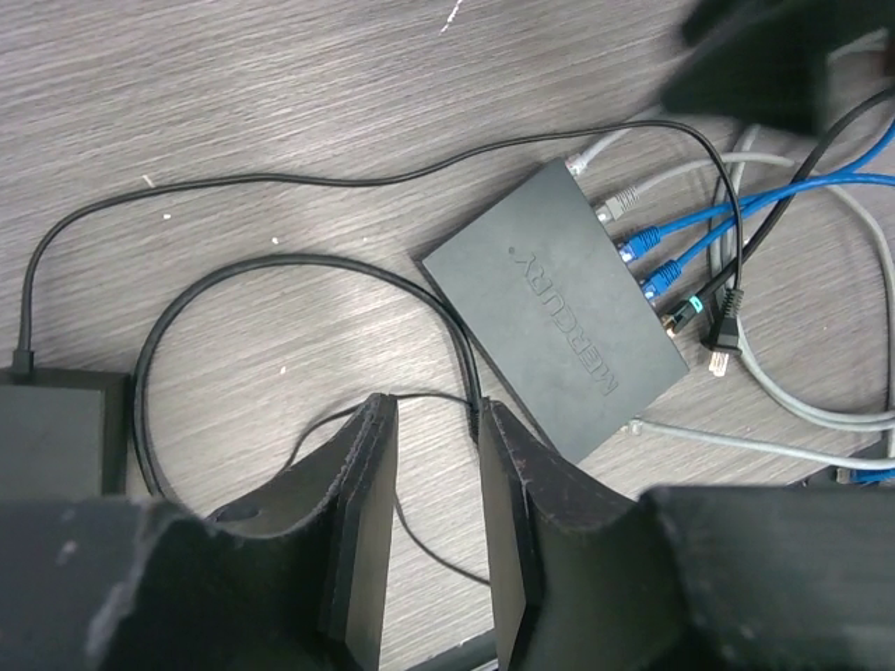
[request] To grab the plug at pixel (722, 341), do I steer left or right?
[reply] Looks like right.
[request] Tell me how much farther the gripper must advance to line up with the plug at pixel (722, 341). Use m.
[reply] About 0.140 metres.
